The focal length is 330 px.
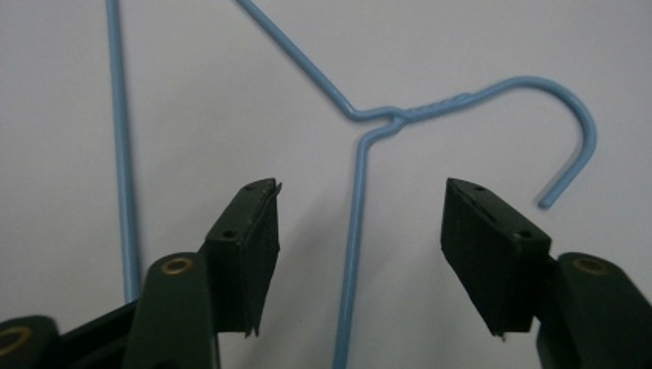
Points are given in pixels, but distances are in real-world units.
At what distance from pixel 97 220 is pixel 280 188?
0.074 meters

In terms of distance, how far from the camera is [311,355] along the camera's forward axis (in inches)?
4.59

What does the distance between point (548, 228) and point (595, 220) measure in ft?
0.067

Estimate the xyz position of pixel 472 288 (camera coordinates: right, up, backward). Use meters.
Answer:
(0.037, -0.026, -0.084)

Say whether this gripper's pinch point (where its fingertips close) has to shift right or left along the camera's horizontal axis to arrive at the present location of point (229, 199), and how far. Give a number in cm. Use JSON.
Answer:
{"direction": "left", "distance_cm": 4.9}

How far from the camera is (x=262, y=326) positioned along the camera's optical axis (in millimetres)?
120

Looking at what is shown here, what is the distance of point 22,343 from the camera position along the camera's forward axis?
50mm

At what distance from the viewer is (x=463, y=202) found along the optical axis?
3.46 inches

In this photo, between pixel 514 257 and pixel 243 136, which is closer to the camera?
pixel 514 257

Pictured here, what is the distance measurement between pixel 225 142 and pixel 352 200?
0.199ft

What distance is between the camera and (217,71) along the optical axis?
0.516 ft

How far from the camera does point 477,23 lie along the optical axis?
168 mm

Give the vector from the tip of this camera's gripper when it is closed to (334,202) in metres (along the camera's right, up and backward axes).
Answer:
(-0.006, 0.000, -0.022)

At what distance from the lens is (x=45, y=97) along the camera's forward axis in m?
0.152

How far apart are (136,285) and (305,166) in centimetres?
7.9

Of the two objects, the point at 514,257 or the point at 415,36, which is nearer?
the point at 514,257

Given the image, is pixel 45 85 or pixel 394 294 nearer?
pixel 394 294

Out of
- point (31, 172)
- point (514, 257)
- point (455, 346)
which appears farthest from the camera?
point (31, 172)

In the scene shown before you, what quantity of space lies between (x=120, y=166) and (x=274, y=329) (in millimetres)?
92

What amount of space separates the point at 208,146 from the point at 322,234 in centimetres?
6.2

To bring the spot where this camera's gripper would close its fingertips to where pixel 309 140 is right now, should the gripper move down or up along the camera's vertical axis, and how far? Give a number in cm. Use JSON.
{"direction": "up", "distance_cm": 2.7}

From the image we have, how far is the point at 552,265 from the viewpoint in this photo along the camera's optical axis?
6.8 centimetres

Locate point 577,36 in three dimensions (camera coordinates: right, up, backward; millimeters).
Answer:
(126, 74, -165)

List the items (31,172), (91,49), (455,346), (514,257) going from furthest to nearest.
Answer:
(91,49)
(31,172)
(455,346)
(514,257)

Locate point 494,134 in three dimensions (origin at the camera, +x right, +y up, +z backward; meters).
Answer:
(0.074, 0.022, -0.147)

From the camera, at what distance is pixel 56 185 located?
137 mm

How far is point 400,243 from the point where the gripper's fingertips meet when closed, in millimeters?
30
